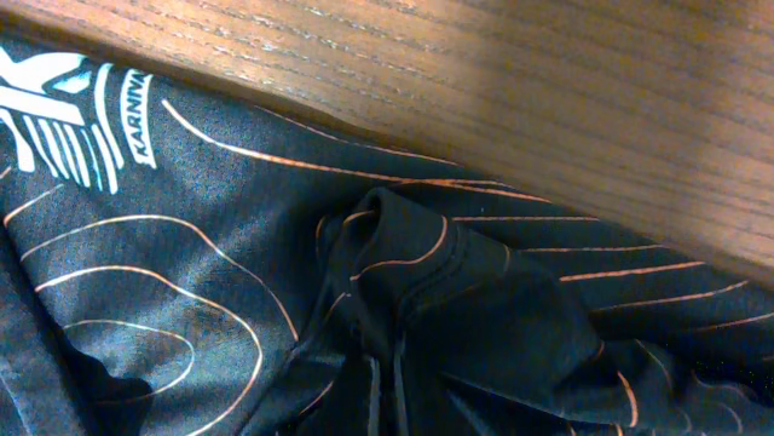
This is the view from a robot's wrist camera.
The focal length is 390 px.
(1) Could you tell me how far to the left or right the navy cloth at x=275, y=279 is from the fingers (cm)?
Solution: Left: 2.3 cm.
